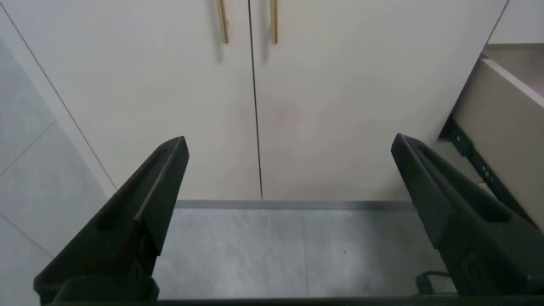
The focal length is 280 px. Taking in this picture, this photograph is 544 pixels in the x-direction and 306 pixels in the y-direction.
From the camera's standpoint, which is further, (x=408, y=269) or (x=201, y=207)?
(x=201, y=207)

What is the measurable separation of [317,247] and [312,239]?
3.0 cm

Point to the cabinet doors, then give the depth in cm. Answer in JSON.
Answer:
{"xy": [341, 93], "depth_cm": 55.6}

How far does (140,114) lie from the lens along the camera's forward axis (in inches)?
23.23

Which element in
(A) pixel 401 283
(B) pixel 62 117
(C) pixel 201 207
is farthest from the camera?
(C) pixel 201 207

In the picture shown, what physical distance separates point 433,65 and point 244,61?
1.152 feet

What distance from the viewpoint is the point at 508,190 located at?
0.46 meters

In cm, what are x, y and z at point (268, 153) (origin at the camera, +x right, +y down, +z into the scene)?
(-0.7, -0.6, 67.4)

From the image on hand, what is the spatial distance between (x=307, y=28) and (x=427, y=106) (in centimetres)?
30.6

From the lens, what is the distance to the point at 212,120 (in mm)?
603

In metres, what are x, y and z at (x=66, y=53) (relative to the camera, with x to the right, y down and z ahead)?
(-0.369, -0.185, 0.496)

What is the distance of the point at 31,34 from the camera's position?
0.47 meters

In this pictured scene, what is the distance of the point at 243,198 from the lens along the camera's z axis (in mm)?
798

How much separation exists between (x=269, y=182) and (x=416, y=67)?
1.422 feet

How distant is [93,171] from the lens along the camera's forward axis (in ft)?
2.33

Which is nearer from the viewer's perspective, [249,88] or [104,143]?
[249,88]

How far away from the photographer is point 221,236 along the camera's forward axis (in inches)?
33.45

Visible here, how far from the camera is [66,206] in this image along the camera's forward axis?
63.4 centimetres
